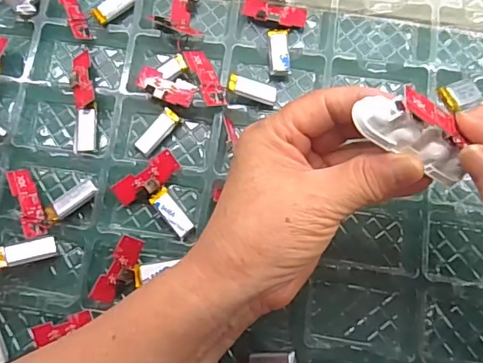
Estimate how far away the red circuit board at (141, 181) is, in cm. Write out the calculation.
Edge pixels: (117, 200), (175, 159)
True size ≈ 4.5 cm
Size in the image = √((175 - 117)² + (200 - 159)²) = 71 px
Focal length ≈ 490 px
Depth = focal length · true size / size in the image = 490 · 4.5 / 71 = 31.1 cm
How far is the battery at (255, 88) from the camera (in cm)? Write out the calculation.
Edge pixels: (227, 83), (277, 98)
True size ≈ 3.4 cm
Size in the image = √((277 - 227)² + (98 - 83)²) = 52 px
Depth = focal length · true size / size in the image = 490 · 3.4 / 52 = 32.0 cm
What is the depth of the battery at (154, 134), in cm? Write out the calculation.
Edge pixels: (175, 112), (139, 152)
True size ≈ 3.6 cm
Size in the image = √((175 - 139)² + (152 - 112)²) = 54 px
Depth = focal length · true size / size in the image = 490 · 3.6 / 54 = 32.7 cm
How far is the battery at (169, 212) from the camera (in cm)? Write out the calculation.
Edge pixels: (156, 192), (189, 234)
True size ≈ 3.3 cm
Size in the image = √((189 - 156)² + (234 - 192)²) = 53 px
Depth = focal length · true size / size in the image = 490 · 3.3 / 53 = 30.5 cm
